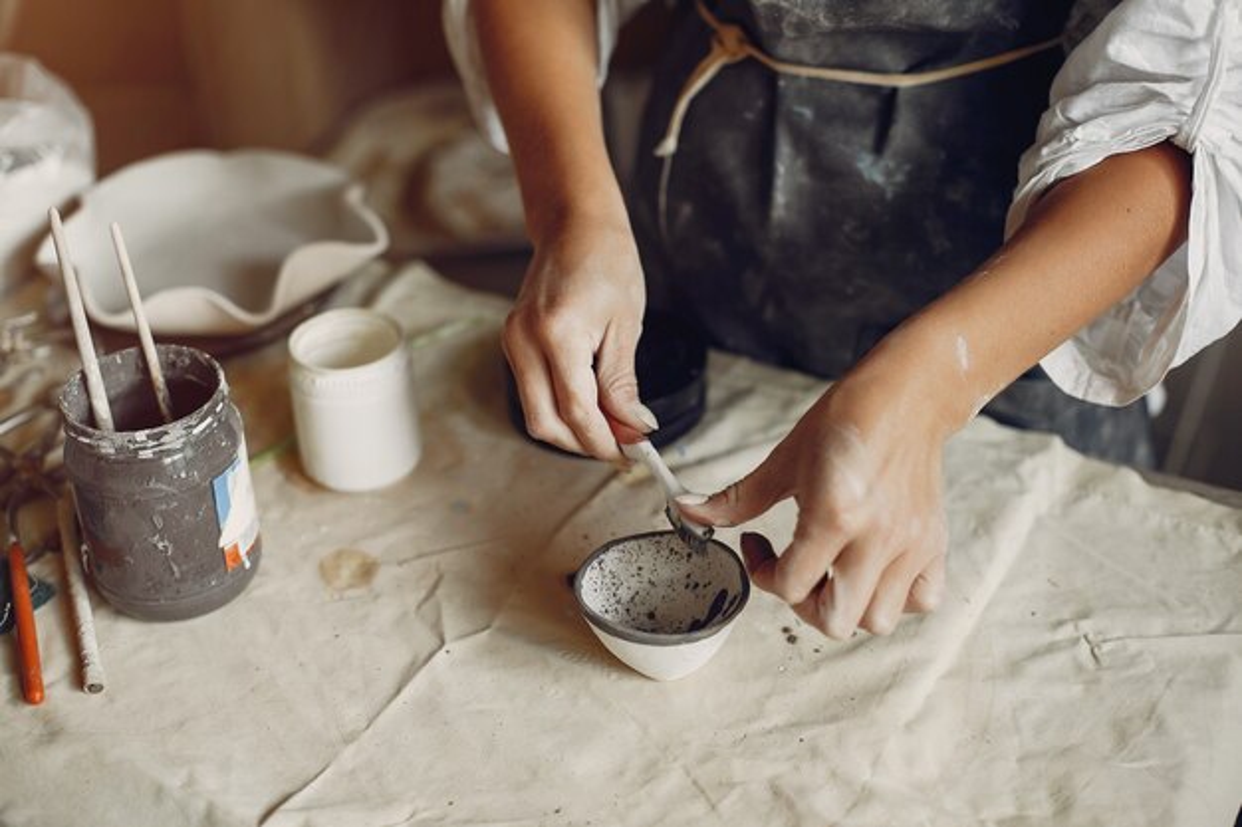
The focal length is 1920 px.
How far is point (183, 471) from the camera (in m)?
1.005
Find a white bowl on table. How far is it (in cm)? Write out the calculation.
Pixel: (661, 601)
Edges: (574, 593), (745, 605)
Apparent span = sqrt((745 - 574)^2 + (605 - 593)^2) = 171 px
True span ≈ 9.3 cm
Distance from the camera = focal length * true span / apparent span = 1920 * 9.3 / 171 = 104.4 cm
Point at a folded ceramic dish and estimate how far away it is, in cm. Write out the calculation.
Pixel: (219, 238)
Edges: (36, 262), (381, 223)
Apparent span = sqrt((381 - 36)^2 + (262 - 223)^2) = 347 px
True span ≈ 25.0 cm
Distance from the camera = focal length * true span / apparent span = 1920 * 25.0 / 347 = 138.3 cm
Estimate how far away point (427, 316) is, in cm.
131.6
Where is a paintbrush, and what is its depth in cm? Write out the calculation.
Pixel: (82, 328)
Edges: (52, 209), (106, 429)
Apparent span = sqrt((106 - 52)^2 + (429 - 209)^2) = 227 px
True span ≈ 11.9 cm
Distance from the camera = focal length * true span / apparent span = 1920 * 11.9 / 227 = 100.7 cm
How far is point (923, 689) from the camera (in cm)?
100.4
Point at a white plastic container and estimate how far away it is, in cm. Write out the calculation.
Pixel: (354, 399)
Edges: (340, 310), (368, 488)
Apparent span = sqrt((368 - 340)^2 + (488 - 310)^2) = 180 px
True span ≈ 10.7 cm
Distance from the camera = focal length * true span / apparent span = 1920 * 10.7 / 180 = 114.1 cm
